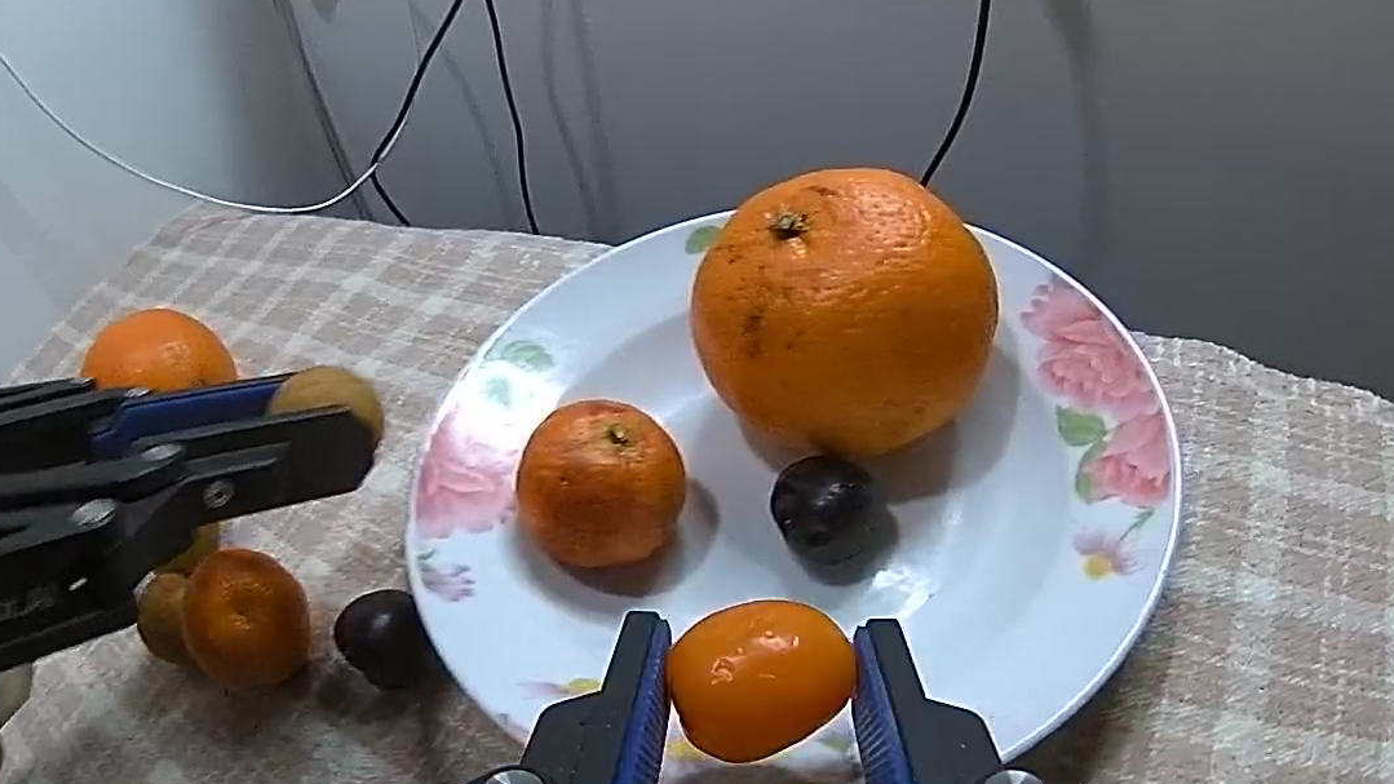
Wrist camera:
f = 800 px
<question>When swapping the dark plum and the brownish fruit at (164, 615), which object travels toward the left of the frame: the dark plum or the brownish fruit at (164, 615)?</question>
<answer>The dark plum.</answer>
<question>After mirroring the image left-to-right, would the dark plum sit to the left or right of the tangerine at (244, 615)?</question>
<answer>Left.</answer>
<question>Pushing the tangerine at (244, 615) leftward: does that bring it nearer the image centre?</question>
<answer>No.</answer>
